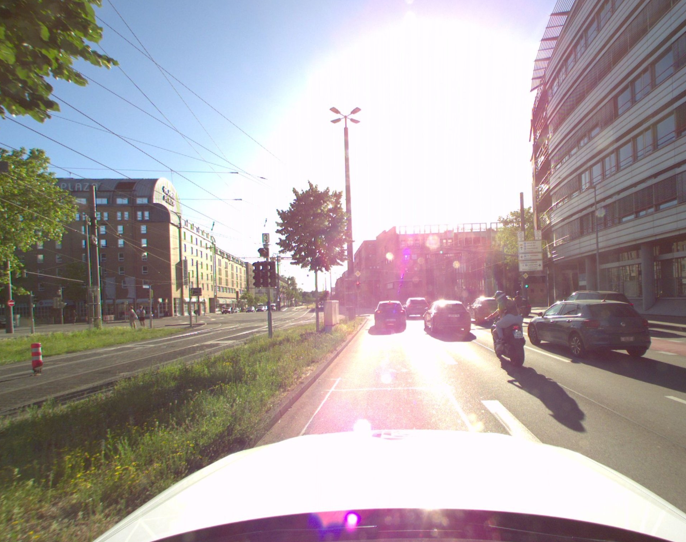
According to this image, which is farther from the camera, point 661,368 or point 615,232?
point 615,232

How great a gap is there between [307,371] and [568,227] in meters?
27.8

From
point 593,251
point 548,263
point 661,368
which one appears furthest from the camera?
point 548,263

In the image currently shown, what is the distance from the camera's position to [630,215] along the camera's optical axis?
1949cm

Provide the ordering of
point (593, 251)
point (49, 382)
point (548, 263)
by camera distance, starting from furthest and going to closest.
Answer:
point (548, 263) > point (593, 251) > point (49, 382)

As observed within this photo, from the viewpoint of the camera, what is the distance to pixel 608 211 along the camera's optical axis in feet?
69.1

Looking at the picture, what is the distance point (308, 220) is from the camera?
13.0 meters

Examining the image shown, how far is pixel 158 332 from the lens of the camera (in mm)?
24901

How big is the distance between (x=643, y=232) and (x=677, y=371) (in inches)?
637

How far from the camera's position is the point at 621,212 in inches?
772

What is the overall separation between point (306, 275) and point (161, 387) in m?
46.1

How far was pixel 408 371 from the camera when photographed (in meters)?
7.06

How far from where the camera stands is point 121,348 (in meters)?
16.3

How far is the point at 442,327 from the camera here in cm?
1437

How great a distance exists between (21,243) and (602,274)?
46.3 metres

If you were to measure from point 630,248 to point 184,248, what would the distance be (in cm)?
8514

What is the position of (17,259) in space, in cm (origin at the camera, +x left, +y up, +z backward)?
(2799, 74, -3529)

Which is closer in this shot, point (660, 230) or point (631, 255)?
point (660, 230)

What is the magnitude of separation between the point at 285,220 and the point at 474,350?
822cm

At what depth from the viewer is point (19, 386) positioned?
8876 mm

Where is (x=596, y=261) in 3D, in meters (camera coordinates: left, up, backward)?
(-19.18, 0.83, -23.70)

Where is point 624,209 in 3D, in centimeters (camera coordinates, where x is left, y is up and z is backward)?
(-1730, 380, -1915)

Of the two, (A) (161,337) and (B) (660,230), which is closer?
(B) (660,230)
